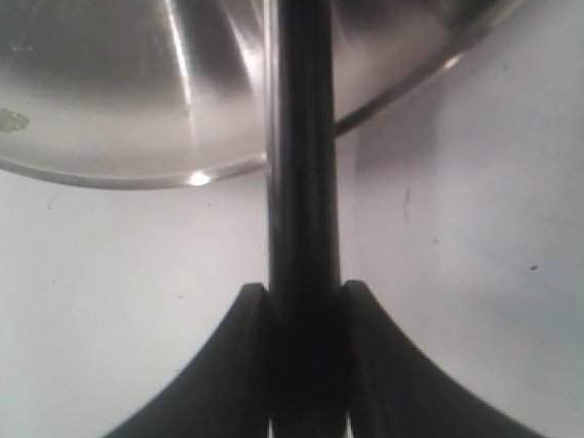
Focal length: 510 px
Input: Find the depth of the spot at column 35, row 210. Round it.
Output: about 7 in
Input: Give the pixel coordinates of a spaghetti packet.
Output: I can't find the spaghetti packet in this picture.
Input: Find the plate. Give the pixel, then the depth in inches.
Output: column 89, row 82, 6 in
